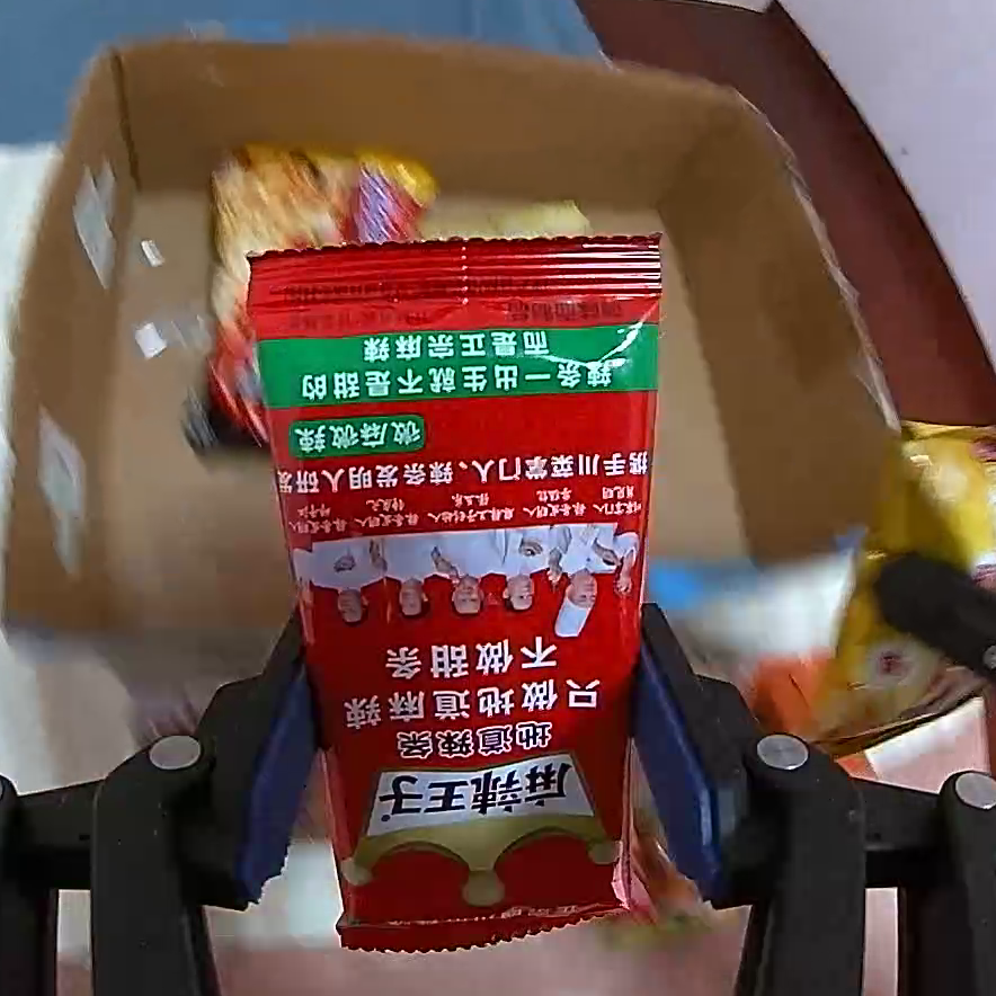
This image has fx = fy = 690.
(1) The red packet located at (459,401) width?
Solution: 5.1 centimetres
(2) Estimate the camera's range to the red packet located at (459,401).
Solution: 9.3 centimetres
